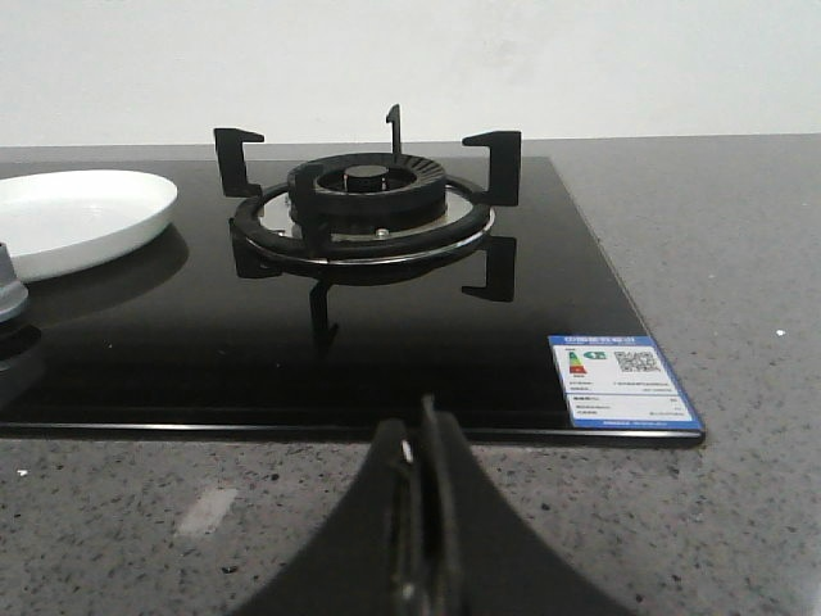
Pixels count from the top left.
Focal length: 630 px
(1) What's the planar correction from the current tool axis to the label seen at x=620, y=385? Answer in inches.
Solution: right 3.2 in, down 2.0 in
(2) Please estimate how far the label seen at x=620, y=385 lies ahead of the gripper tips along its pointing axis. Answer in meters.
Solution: ~0.125 m
